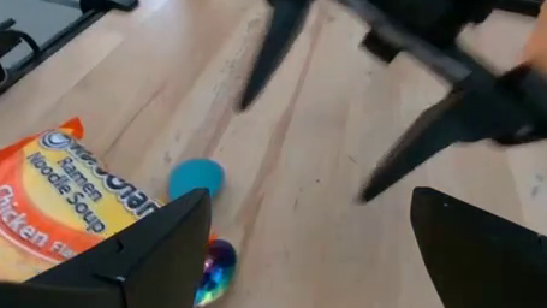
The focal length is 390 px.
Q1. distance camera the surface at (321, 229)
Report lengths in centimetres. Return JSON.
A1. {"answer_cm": 26.0}

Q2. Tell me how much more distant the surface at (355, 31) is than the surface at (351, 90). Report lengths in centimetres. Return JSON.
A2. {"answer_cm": 8.3}

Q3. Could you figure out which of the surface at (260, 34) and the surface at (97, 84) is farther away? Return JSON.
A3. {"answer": "surface at (260, 34)"}

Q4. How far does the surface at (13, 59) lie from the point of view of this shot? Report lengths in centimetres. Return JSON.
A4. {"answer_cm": 32.6}

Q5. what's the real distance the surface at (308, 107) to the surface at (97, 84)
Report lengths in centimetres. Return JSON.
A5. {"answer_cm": 18.6}

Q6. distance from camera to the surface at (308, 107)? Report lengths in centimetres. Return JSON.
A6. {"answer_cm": 34.7}

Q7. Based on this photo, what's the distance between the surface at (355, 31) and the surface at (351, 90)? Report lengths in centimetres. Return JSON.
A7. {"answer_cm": 12.1}

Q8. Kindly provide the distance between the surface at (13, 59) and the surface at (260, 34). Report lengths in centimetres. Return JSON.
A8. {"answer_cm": 23.7}

